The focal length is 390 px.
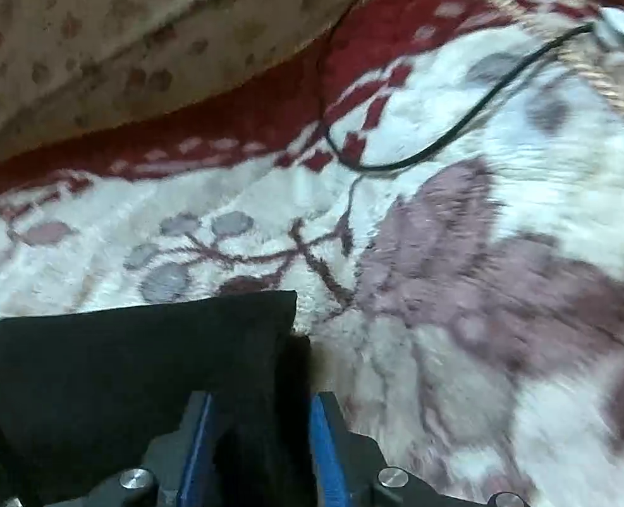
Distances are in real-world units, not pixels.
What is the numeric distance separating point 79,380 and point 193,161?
0.199m

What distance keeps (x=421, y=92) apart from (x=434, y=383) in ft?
0.510

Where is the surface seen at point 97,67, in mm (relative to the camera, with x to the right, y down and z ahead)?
(-207, -199, 321)

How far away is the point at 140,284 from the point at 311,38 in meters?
0.270

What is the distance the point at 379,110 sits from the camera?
23.1cm

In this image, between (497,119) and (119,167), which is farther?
(119,167)

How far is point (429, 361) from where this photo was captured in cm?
14.0

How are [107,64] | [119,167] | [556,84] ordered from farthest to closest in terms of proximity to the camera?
1. [107,64]
2. [119,167]
3. [556,84]

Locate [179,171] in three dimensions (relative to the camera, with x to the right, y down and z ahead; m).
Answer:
(-0.096, -0.062, 0.272)

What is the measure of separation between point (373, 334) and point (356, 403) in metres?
0.032

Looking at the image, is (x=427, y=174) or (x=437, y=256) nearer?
(x=437, y=256)

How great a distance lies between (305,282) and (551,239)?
12.0 centimetres

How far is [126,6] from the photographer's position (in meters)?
0.306

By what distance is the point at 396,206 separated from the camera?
0.193 metres

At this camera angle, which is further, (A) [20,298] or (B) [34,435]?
(A) [20,298]

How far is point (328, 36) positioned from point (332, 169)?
139 millimetres

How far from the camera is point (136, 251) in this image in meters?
0.211

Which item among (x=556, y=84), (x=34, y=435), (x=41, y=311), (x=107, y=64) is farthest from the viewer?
(x=107, y=64)

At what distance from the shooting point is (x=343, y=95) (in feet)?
0.883

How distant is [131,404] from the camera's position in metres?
0.117

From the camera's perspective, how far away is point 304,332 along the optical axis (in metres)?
0.181

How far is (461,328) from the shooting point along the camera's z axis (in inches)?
5.26

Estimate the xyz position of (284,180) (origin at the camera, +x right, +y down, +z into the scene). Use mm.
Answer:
(-18, -49, 260)
